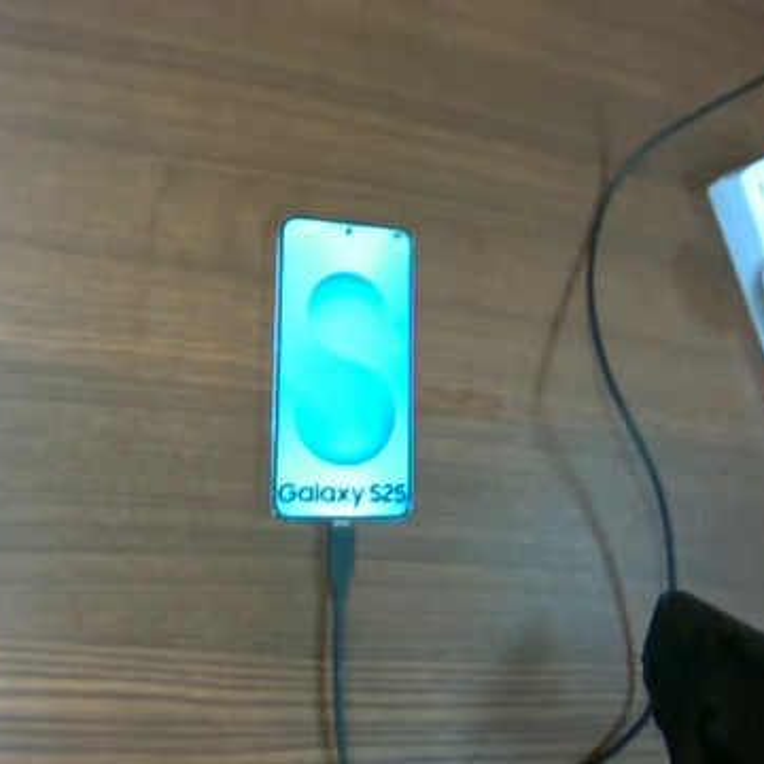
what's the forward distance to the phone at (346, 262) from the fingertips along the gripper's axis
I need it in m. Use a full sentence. Measured along the approach axis, the fingertips are short of the phone at (346, 262) by 0.262 m.
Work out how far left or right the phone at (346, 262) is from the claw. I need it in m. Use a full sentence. To line the gripper up with the phone at (346, 262), it needs to move 0.013 m right.
